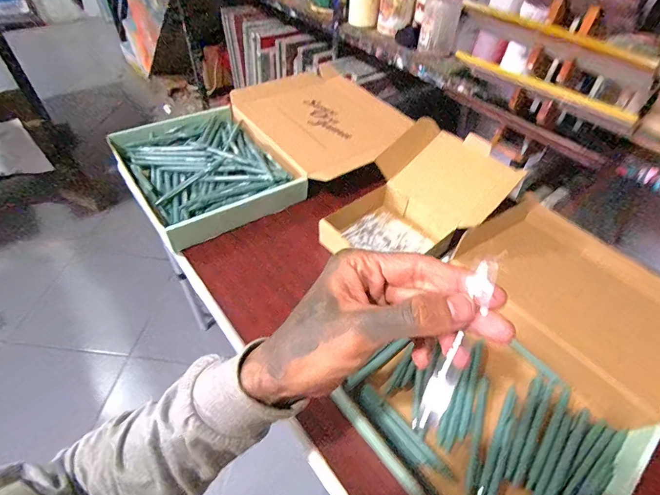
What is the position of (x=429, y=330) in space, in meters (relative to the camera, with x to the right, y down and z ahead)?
(0.052, 0.044, 0.188)

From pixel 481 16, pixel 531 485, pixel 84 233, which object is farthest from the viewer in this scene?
pixel 84 233

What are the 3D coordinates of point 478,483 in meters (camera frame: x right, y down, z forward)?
(0.159, 0.253, 0.380)

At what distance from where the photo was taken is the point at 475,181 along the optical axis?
24.02 inches

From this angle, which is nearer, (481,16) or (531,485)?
(531,485)

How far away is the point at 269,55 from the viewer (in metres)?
1.303

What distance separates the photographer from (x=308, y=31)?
1.222 meters

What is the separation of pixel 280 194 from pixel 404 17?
0.721 metres

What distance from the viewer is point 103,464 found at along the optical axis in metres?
0.290

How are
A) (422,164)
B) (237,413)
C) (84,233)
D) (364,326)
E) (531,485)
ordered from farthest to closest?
(84,233) > (422,164) > (531,485) > (237,413) > (364,326)

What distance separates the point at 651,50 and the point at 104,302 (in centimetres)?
171.0

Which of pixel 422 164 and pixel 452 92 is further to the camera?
pixel 452 92

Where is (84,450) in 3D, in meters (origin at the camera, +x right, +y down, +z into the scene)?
(-0.201, 0.167, 0.303)

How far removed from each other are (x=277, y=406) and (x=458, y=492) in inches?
10.76

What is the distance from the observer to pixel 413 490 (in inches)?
15.01

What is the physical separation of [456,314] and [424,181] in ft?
1.578

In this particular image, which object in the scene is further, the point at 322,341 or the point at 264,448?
the point at 264,448

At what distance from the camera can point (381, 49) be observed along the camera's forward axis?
1005 millimetres

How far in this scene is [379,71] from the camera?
1093 mm

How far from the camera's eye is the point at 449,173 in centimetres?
62.9

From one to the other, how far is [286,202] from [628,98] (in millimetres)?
744

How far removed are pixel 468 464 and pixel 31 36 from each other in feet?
9.464

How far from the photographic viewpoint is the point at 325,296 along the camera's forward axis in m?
0.212
